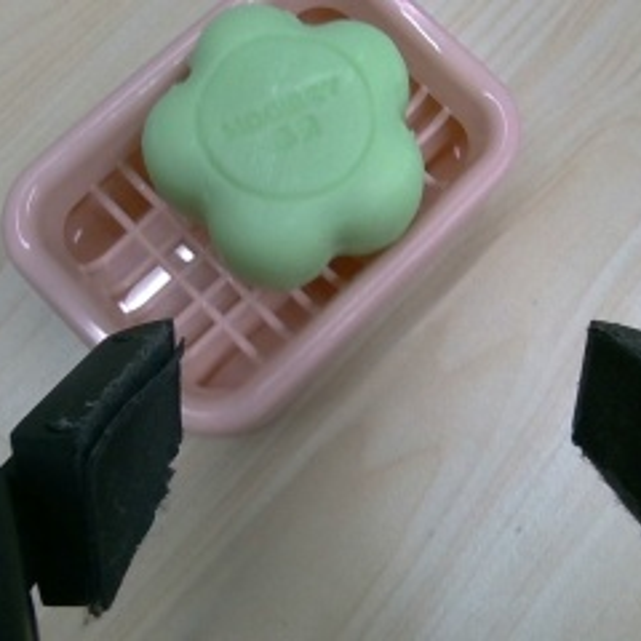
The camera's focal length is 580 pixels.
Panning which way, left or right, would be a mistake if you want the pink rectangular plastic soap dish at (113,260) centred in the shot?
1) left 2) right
2)
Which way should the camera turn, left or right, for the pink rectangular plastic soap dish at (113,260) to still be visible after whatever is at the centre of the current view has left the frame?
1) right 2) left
2)
